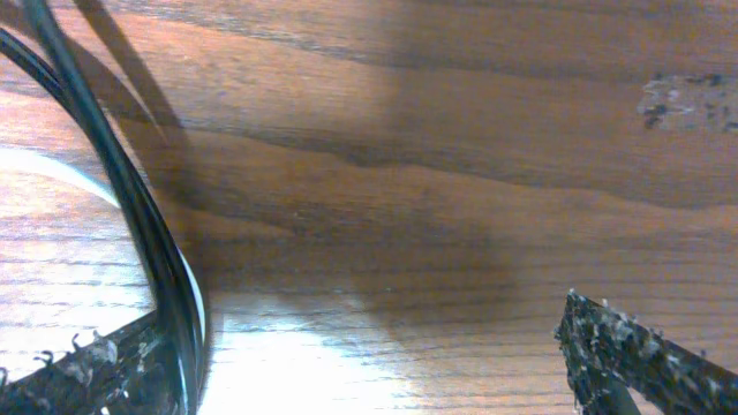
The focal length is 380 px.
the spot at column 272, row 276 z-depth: 0.097 metres
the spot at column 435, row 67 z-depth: 0.096 metres
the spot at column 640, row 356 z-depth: 0.071 metres
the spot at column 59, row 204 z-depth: 0.088 metres
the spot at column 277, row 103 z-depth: 0.092 metres
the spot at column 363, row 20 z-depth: 0.092 metres
